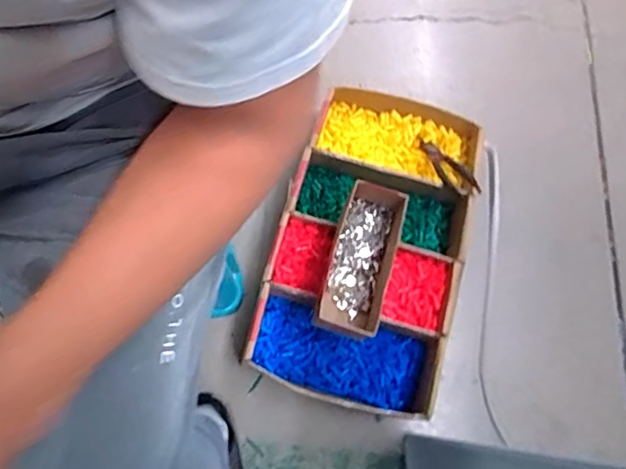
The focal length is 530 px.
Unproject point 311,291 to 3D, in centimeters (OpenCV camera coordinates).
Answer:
(-0.4, 9.0, 85.3)

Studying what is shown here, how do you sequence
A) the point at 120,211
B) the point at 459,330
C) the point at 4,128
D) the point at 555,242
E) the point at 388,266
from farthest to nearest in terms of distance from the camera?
the point at 555,242, the point at 459,330, the point at 388,266, the point at 4,128, the point at 120,211

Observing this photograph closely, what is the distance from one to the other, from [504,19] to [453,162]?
446 millimetres

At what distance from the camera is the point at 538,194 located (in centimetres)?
112.1

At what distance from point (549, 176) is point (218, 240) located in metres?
0.977

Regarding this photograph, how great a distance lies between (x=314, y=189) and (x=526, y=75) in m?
0.558

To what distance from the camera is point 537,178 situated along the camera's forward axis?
1.129 m

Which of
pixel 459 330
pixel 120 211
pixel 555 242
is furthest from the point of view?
pixel 555 242

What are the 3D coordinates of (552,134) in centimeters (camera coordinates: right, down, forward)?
(48.4, -20.5, 114.0)

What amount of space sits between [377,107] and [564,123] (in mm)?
413

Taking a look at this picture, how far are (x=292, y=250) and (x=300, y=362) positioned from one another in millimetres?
183

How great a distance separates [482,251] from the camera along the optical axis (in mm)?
1006

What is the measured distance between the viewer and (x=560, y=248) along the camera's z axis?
108.6cm

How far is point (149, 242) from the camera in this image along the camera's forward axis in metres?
0.298

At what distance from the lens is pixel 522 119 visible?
116.6cm

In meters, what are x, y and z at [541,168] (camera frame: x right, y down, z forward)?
(0.457, -0.135, 1.131)

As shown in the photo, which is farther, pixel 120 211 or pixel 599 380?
pixel 599 380

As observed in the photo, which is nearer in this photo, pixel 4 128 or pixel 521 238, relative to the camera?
pixel 4 128

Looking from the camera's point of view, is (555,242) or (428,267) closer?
(428,267)

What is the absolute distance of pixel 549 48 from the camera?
1.209 m

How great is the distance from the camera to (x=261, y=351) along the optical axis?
0.876 meters

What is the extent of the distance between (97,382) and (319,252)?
56.9 cm

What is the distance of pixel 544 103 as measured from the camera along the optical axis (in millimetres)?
1160
